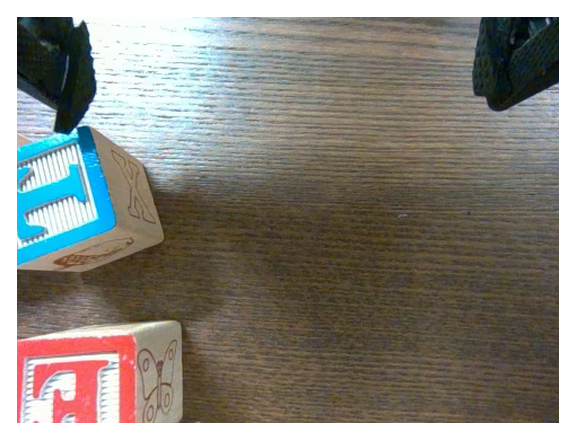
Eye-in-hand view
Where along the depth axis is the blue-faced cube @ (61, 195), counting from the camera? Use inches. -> 3.7 inches
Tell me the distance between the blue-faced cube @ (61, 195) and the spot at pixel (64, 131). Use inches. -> 0.6 inches
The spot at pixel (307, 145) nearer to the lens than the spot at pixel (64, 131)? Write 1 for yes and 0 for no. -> 0
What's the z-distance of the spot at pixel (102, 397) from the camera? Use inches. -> 3.3 inches
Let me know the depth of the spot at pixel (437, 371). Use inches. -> 4.2 inches
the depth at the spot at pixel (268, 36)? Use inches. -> 5.2 inches
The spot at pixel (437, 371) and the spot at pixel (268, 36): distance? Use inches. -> 5.0 inches
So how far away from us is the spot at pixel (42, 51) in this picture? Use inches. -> 2.9 inches
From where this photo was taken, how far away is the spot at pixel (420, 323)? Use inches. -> 4.4 inches
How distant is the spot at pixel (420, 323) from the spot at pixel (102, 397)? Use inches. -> 3.4 inches
